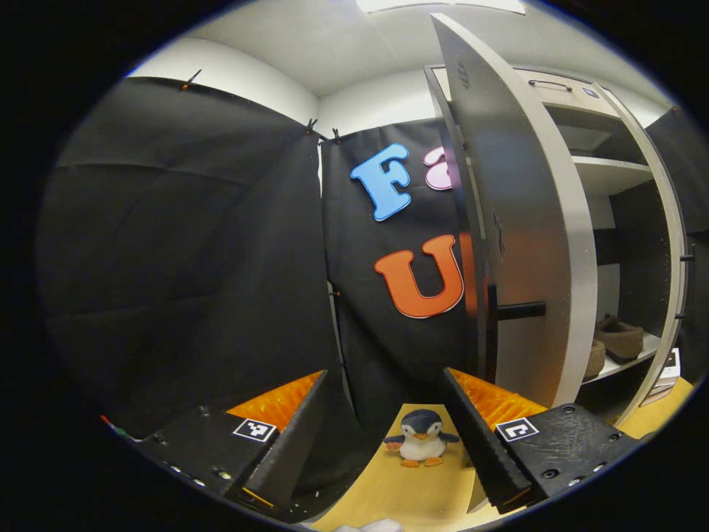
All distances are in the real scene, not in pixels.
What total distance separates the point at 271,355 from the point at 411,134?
1117 millimetres

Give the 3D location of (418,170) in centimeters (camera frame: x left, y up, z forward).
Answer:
(-24.7, 44.4, 86.2)

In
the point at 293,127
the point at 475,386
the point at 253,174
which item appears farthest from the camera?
the point at 293,127

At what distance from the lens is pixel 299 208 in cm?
86.9

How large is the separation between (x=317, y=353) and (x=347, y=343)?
0.611 feet

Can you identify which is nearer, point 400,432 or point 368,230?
point 400,432

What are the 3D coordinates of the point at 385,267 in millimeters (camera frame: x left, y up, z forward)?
(-120, -5, 925)

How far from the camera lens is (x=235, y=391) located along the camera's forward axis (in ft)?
1.715

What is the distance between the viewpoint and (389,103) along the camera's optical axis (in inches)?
48.99

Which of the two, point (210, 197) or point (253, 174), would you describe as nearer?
point (210, 197)

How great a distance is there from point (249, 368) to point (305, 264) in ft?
1.507

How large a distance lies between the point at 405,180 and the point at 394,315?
61.9 centimetres

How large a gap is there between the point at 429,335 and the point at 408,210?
1.852ft

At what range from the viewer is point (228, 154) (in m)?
0.592

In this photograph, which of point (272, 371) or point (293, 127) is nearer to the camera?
point (272, 371)

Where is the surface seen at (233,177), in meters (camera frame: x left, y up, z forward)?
(0.384, 0.306, 0.620)

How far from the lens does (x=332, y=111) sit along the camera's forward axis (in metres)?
1.428

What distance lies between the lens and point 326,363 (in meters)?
0.868

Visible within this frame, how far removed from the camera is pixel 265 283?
70.4 centimetres

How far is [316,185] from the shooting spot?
0.969 meters

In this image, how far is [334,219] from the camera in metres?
0.980

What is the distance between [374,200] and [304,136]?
0.475 metres

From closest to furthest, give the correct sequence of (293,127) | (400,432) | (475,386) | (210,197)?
(475,386)
(400,432)
(210,197)
(293,127)
